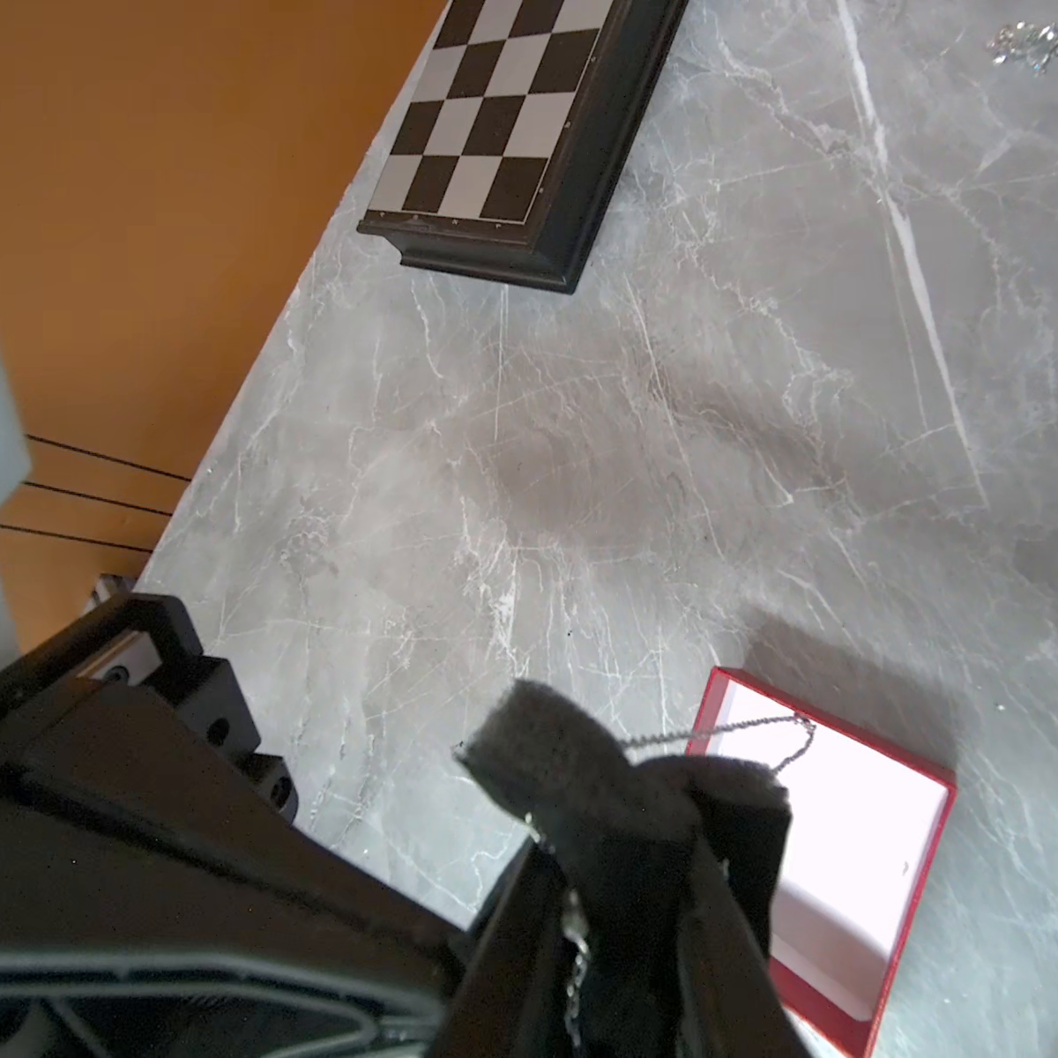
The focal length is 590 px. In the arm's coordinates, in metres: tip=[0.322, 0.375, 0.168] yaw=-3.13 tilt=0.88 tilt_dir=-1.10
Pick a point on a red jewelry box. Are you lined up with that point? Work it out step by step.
Red jewelry box: at (868, 799)
Spot straight below the gripper: (810, 774)
Gap right in the image ~ 0.019 m
Gap up in the image ~ -0.006 m
Image right, in the arm's axes = (cos(yaw), sin(yaw)) = (cos(-3.13), sin(-3.13)) = (-1.000, -0.012)
Image up, in the arm's axes = (-sin(yaw), cos(yaw)) = (0.012, -1.000)
Move = gap right * image right + gap up * image up = 0.019 * (-1.000, -0.012) + (-0.006) * (0.012, -1.000) = (-0.019, 0.006) m
New position = tip + move = (0.322, 0.375) + (-0.019, 0.006) = (0.303, 0.381) m
Distance to move = sqrt((-0.019)**2 + 0.006**2) = 0.01992 m
Lined up (within 0.02 m)? 0.01992 < 0.02, so yes
